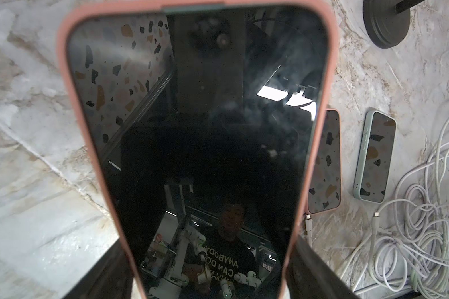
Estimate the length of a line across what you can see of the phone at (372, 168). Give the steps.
Real size ≈ 14.9 cm
Opposite edges: (367, 201), (383, 113)
Size in the image = √((383 - 367)² + (201 - 113)²) = 89 px
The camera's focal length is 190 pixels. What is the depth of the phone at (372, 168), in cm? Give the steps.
Depth = focal length × real size / size in the image = 190 × 14.9 / 89 = 31.8 cm
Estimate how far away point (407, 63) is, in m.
0.386
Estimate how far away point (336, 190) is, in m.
0.304
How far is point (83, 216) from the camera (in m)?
0.193
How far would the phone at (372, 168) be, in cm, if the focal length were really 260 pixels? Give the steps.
Depth = focal length × real size / size in the image = 260 × 14.9 / 89 = 43.5 cm
